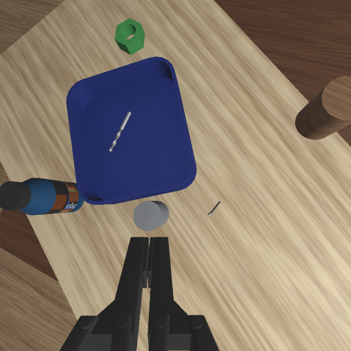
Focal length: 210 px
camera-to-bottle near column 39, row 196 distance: 22.8cm
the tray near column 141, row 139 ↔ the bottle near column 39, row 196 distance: 14.6cm
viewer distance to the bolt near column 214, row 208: 27.5cm
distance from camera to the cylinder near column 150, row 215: 24.2cm
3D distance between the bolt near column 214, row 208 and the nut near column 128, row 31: 29.5cm
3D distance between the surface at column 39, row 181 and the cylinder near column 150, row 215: 13.5cm
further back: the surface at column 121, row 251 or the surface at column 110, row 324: the surface at column 121, row 251
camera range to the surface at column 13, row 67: 35.6cm
